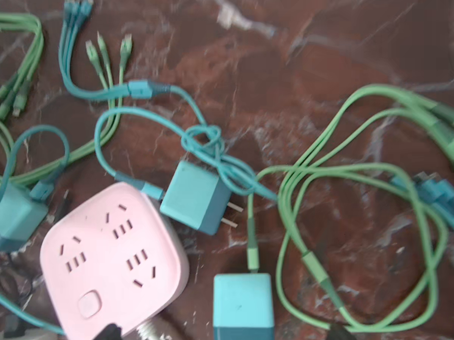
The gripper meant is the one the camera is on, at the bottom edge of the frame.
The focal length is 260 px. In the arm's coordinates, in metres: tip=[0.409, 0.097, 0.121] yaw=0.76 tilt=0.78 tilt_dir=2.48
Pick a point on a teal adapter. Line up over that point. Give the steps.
Teal adapter: at (243, 325)
Spot straight below the gripper: (237, 306)
Gap right in the image ≈ 0.005 m
Gap up in the image ≈ -0.011 m
Image right, in the arm's axes = (cos(yaw), sin(yaw)) = (cos(0.76), sin(0.76)) = (0.725, 0.689)
Image up, in the arm's axes = (-sin(yaw), cos(yaw)) = (-0.689, 0.725)
Move = gap right × image right + gap up × image up = 0.005 × (0.725, 0.689) + (-0.011) × (-0.689, 0.725) = (0.011, -0.005) m
New position = tip + move = (0.409, 0.097) + (0.011, -0.005) = (0.420, 0.092) m
Length of the move = √(0.011² + (-0.005)²) = 0.012 m
Lined up before moving (within 0.02 m)? 0.012 < 0.02, so yes
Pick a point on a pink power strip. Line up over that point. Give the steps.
Pink power strip: at (115, 267)
Spot straight below the gripper: (237, 306)
Gap right in the image ≈ -0.089 m
Gap up in the image ≈ 0.025 m
Image right, in the arm's axes = (cos(yaw), sin(yaw)) = (cos(0.76), sin(0.76)) = (0.725, 0.689)
Image up, in the arm's axes = (-sin(yaw), cos(yaw)) = (-0.689, 0.725)
Move = gap right × image right + gap up × image up = -0.089 × (0.725, 0.689) + 0.025 × (-0.689, 0.725) = (-0.082, -0.043) m
New position = tip + move = (0.409, 0.097) + (-0.082, -0.043) = (0.327, 0.054) m
Length of the move = √((-0.082)² + (-0.043)²) = 0.093 m
Lined up before moving (within 0.02 m)? 0.093 ≥ 0.02, so no
